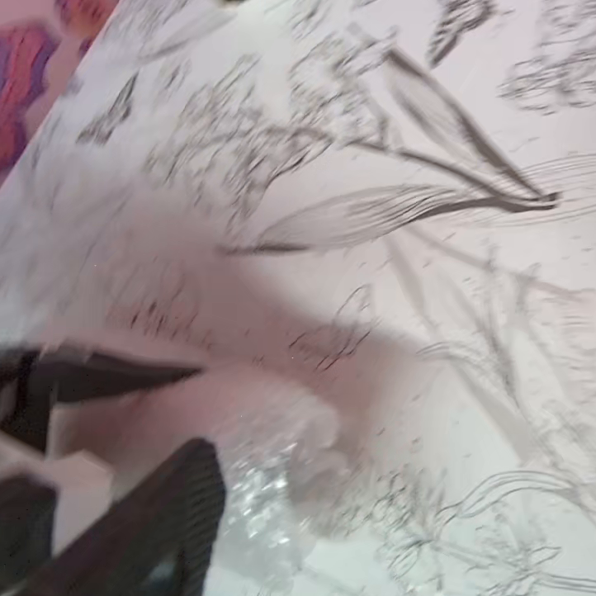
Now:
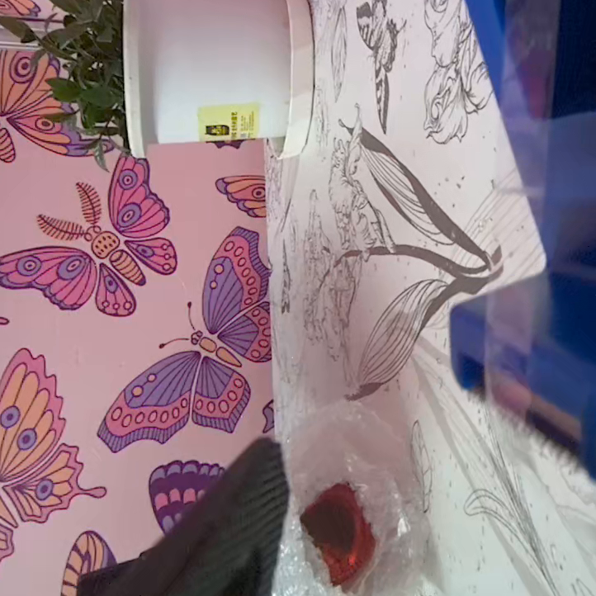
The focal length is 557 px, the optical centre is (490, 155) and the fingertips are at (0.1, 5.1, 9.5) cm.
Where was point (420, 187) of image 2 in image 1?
[472, 123]
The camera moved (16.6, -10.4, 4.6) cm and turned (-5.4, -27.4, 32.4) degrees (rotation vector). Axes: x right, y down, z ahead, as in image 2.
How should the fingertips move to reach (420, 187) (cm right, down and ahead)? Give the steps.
In image 1: (472, 123)
Lens distortion: small
Without the rotation = (472, 123) rotated by (5.4, 27.4, -32.4) degrees = (709, 3)
Disparity in x = 709 − 420 = 289 px
Pixels from centre = 709 − 490 = 219 px
Depth = (focal length × move right − pixels from centre × move ahead) / disparity = (557 × 16.6 − 219 × 4.6) / 289 = (9246.2 − 1007.4) / 289 = 8238.8 / 289 = 28.5 cm
Right of the camera = (x − centre x) × depth / focal length = (420 − 490) × 28.5 / 557 = -3.6 cm
Down from the camera = (y − centre y) × depth / focal length = (187 − 155) × 28.5 / 557 = 1.6 cm
Offset = (right, down, depth) − fingertips = (-3.6, 1.6, 28.5) − (0.1, 5.1, 9.5) = (-3.7, -3.5, 19.0) cm
Would closing now pinch that exact spot? no
